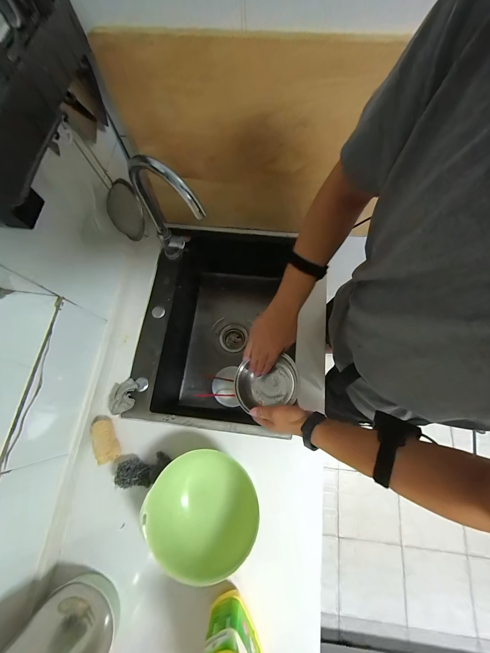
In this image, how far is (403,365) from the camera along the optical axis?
0.312 meters

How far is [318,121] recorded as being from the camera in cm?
51.1

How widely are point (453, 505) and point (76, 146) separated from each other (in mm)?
767

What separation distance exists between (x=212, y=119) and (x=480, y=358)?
60.5 centimetres

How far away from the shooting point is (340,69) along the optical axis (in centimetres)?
44.4

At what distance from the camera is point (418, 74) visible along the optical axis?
0.715 ft

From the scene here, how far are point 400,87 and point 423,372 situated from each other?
297mm

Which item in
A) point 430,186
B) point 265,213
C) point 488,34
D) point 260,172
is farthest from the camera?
point 265,213

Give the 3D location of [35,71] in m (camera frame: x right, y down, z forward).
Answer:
(-0.293, -0.356, 0.339)

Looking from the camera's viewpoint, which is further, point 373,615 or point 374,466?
point 373,615

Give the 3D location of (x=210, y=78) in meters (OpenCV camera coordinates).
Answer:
(-0.063, -0.457, 0.446)

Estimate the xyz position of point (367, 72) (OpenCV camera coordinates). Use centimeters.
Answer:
(22.5, -46.6, 44.5)

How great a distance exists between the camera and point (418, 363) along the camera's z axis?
11.01 inches

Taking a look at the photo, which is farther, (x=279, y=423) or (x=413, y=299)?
(x=279, y=423)

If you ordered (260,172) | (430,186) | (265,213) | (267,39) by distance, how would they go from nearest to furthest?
1. (430,186)
2. (267,39)
3. (260,172)
4. (265,213)

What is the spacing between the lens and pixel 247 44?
0.408 metres

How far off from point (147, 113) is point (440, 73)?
0.519 meters

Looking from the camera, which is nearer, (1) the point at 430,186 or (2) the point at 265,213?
(1) the point at 430,186

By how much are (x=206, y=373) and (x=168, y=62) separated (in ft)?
2.553

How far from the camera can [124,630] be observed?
21.02 inches

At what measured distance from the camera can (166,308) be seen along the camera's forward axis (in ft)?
2.380

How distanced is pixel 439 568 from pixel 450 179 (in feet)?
5.467

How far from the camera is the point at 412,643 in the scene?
41.86 inches
